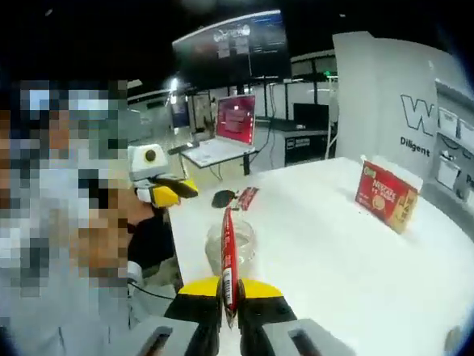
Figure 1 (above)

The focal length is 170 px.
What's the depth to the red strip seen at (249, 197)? Roughly 60.7 centimeters.
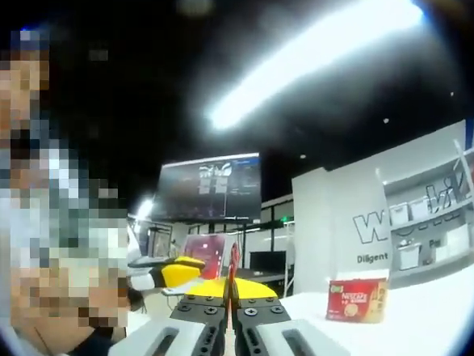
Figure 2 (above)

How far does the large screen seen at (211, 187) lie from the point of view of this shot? Roughly 85.2 centimeters.
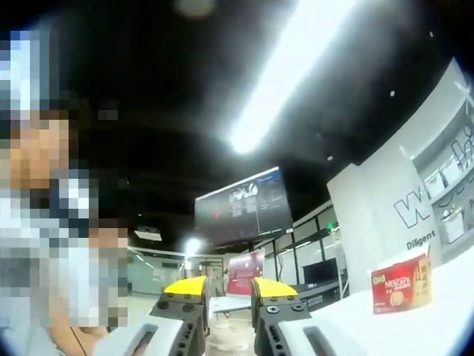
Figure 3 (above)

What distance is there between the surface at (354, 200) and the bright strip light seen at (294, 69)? Roughly 221.6 centimeters.
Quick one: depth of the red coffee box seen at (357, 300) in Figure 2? Roughly 36.3 centimeters.
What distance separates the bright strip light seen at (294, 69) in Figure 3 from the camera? Roughly 128.5 centimeters.
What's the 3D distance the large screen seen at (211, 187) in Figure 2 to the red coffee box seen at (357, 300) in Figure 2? Roughly 82.4 centimeters.
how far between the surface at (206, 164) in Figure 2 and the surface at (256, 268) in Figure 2 Roughly 320.5 centimeters.
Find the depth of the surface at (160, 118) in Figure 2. Roughly 220.7 centimeters.
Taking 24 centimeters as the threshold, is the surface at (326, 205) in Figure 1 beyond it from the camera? Yes.
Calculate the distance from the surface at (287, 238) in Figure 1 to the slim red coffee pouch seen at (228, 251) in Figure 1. Roughly 33.5 centimeters.
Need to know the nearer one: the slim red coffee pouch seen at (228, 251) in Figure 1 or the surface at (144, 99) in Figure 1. The slim red coffee pouch seen at (228, 251) in Figure 1.
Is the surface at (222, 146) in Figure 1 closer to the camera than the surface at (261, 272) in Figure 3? No.
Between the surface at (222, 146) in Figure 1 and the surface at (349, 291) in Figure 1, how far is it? Roughly 76.3 centimeters.
